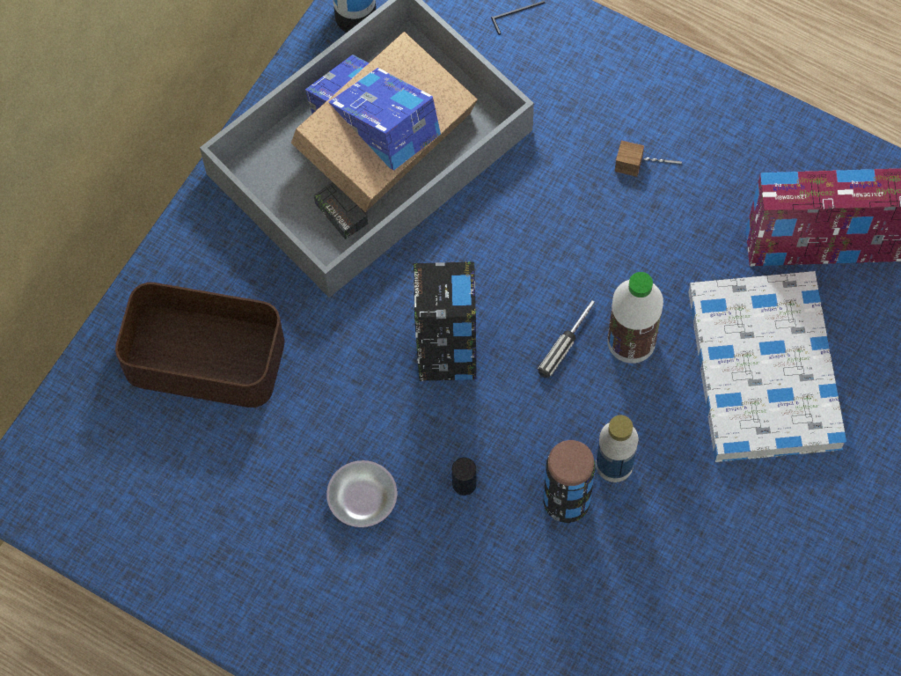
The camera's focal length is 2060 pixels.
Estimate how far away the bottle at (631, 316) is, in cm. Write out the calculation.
True span ~ 6.2 cm
Opposite edges: (611, 313), (659, 321)
Apparent span = sqrt((659 - 611)**2 + (321 - 313)**2) = 49 px
Depth = focal length * true span / apparent span = 2060 * 6.2 / 49 = 260.7 cm
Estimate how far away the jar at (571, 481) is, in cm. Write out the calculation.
True span ~ 6.0 cm
Opposite edges: (544, 479), (593, 483)
Apparent span = sqrt((593 - 544)**2 + (483 - 479)**2) = 49 px
Depth = focal length * true span / apparent span = 2060 * 6.0 / 49 = 252.2 cm
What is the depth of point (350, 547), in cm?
265.3
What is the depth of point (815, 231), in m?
2.715
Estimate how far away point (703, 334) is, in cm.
273.4
